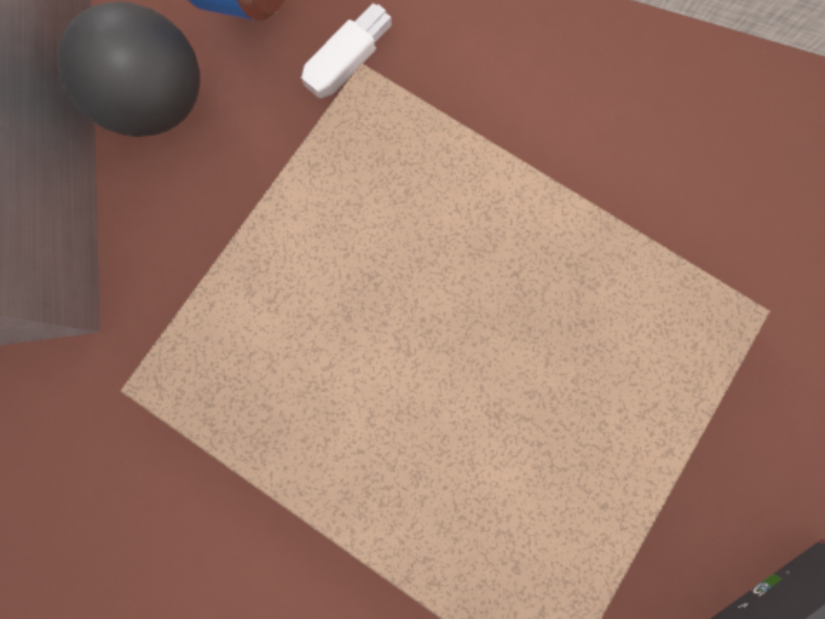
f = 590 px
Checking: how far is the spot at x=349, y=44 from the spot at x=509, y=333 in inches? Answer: 6.2
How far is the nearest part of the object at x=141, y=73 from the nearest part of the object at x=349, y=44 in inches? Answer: 1.8
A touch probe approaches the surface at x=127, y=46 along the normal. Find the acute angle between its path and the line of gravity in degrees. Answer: 24
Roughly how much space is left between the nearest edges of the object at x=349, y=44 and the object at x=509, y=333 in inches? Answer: 0.3
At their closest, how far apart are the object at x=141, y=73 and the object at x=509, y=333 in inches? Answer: 2.1
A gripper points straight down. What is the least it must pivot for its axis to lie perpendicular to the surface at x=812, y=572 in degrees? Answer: 90
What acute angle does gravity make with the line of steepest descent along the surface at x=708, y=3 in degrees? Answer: 0
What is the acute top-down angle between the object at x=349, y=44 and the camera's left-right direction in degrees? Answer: 49
